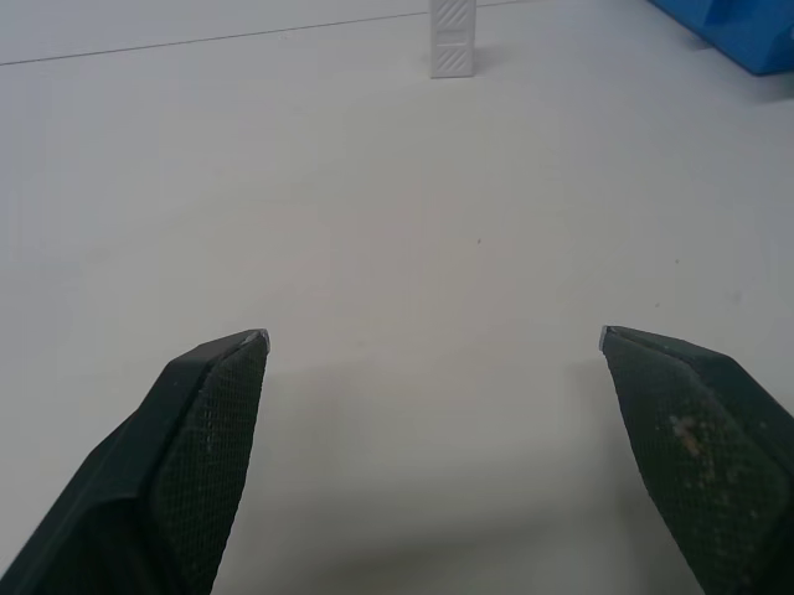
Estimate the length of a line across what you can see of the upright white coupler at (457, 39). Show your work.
True size ≈ 1.9 cm
Endpoints: (431, 39), (474, 39)
Size in pixels = 474 - 431 = 43 px
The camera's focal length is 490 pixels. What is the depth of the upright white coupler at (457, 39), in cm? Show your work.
Distance = focal length × true size / size in pixels = 490 × 1.9 / 43 = 21.7 cm
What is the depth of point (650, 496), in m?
0.083
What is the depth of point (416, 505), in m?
0.098
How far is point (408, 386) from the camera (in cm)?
11.6
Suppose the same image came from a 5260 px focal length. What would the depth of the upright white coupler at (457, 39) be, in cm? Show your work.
Distance = focal length × true size / size in pixels = 5260 × 1.9 / 43 = 232.4 cm
